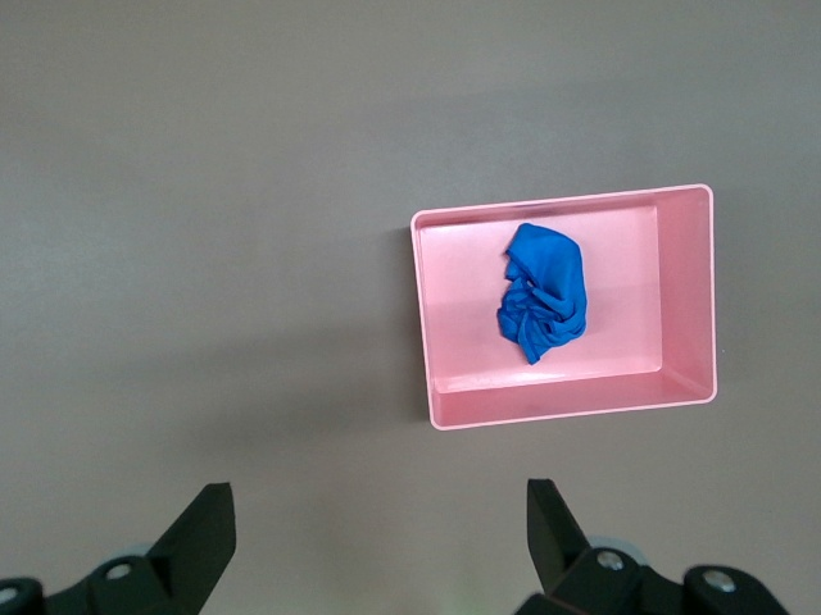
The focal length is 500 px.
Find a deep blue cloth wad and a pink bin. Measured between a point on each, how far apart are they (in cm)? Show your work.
Deep blue cloth wad: at (543, 313), depth ≈ 58.9 cm
Pink bin: at (645, 352), depth ≈ 64.1 cm
Difference across the image ≈ 15.6 cm
Depth difference = 64.1 - 58.9 = 5.2 cm
Straight-line distance = √(difference across the image² + depth difference²) = √(15.6² + 5.2²) = 16.4 cm
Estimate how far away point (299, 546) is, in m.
0.677
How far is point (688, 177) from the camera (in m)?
0.611
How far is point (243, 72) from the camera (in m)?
0.592
